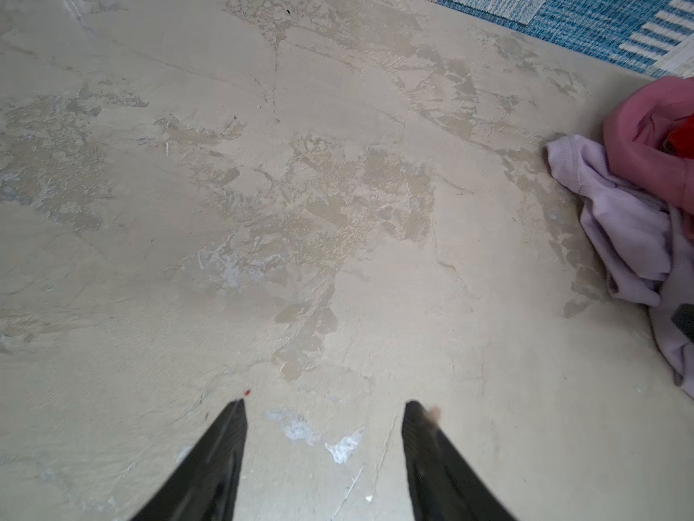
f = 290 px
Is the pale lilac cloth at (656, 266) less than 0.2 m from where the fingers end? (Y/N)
N
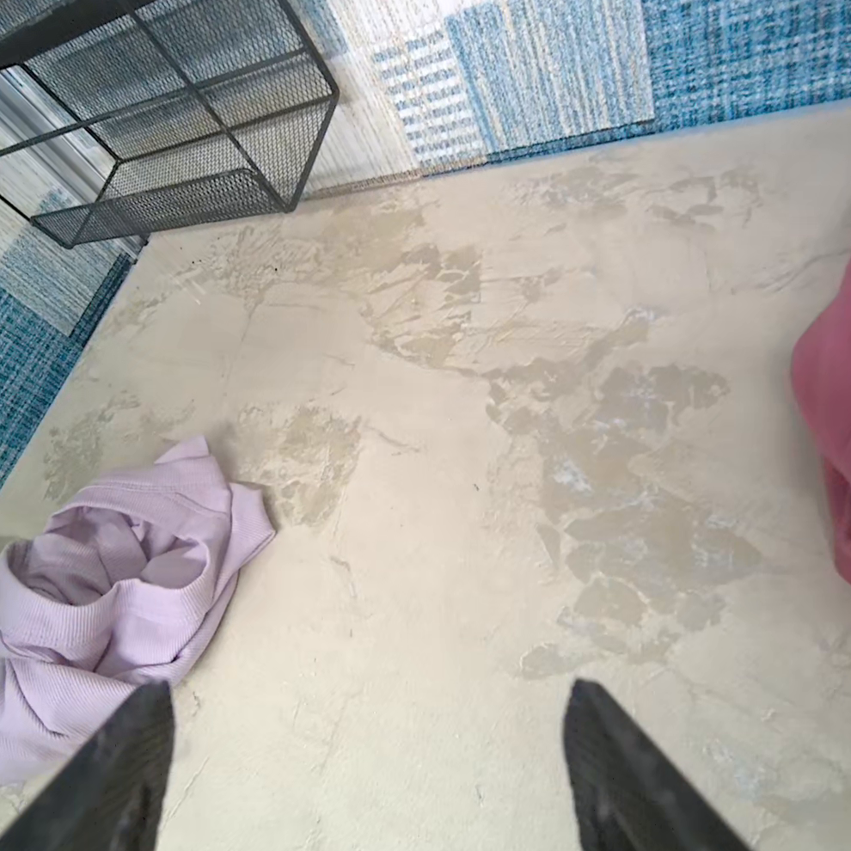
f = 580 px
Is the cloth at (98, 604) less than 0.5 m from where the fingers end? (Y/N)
Y
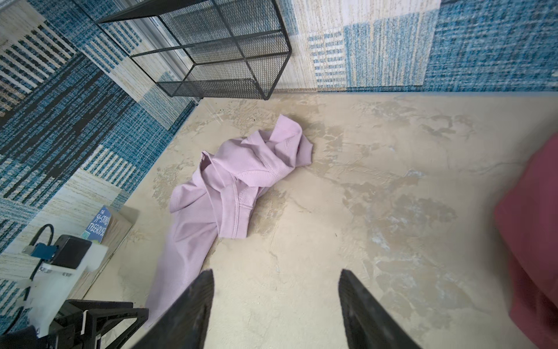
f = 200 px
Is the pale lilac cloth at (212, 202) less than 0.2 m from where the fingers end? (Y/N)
N
